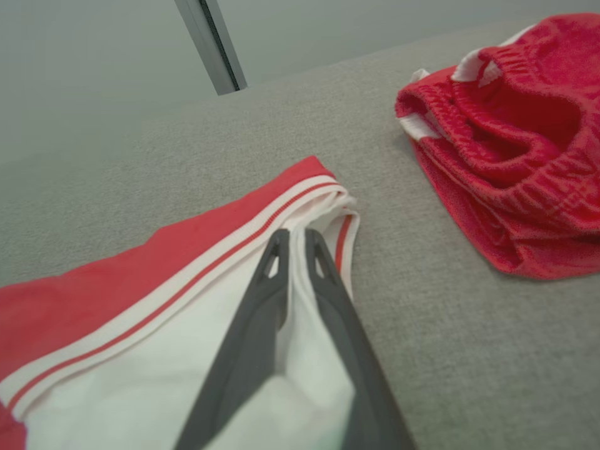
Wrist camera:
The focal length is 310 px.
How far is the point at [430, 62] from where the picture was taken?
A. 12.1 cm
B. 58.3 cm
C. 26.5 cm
C.
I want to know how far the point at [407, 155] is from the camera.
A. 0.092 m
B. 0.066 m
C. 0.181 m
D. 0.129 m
C.
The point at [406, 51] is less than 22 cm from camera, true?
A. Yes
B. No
B.
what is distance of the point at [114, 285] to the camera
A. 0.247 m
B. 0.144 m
B.
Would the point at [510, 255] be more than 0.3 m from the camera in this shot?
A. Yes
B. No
B.
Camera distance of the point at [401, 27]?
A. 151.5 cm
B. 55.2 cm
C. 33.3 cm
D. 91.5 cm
B.
